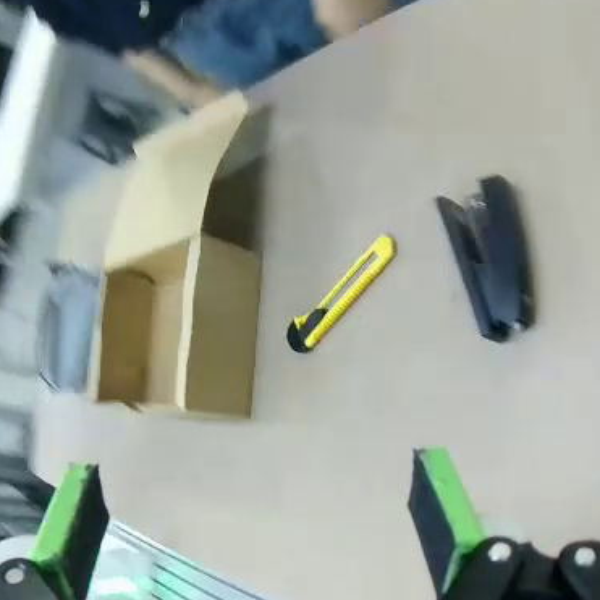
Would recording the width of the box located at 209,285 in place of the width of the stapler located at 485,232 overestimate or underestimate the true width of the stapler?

overestimate

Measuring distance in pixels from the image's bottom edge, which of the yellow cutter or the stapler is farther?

the stapler

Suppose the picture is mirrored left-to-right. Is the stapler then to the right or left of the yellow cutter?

left

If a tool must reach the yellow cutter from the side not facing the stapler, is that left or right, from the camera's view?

left

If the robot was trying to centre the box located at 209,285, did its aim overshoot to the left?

no

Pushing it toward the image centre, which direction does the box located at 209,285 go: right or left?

right

